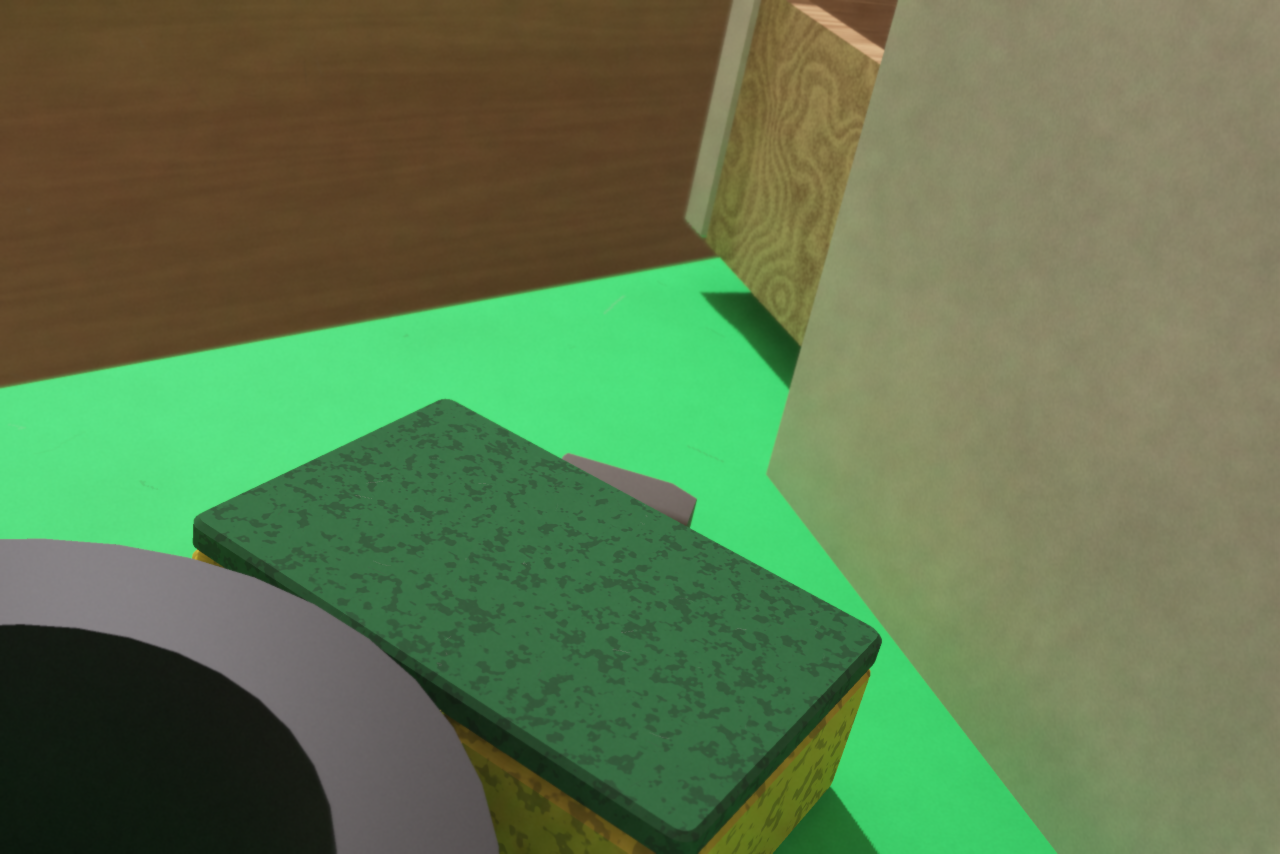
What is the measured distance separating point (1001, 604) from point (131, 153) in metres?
0.359

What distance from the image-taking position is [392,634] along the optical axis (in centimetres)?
20.9

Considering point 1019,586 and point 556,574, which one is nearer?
point 556,574

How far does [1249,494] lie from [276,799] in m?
0.142

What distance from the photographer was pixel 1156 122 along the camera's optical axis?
0.716 ft

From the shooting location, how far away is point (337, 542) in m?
0.225

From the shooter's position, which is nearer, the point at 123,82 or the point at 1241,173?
the point at 1241,173

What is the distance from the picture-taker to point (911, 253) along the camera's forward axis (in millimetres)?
279

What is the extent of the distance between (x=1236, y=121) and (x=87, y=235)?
40.3 centimetres

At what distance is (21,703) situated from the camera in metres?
0.183

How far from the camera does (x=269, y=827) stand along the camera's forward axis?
0.181 metres

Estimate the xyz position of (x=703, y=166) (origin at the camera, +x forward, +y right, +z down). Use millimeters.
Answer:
(410, 19, -76)

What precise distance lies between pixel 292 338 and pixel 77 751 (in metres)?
0.174

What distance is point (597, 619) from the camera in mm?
221

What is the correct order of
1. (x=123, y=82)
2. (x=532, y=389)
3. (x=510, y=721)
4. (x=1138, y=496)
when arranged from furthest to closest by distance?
1. (x=123, y=82)
2. (x=532, y=389)
3. (x=1138, y=496)
4. (x=510, y=721)

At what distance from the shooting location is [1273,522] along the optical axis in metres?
0.201

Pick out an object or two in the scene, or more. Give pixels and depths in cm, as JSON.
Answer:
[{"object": "sponge", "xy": [566, 636], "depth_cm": 21.6}]

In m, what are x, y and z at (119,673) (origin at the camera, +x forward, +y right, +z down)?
(0.182, -0.067, 0.032)
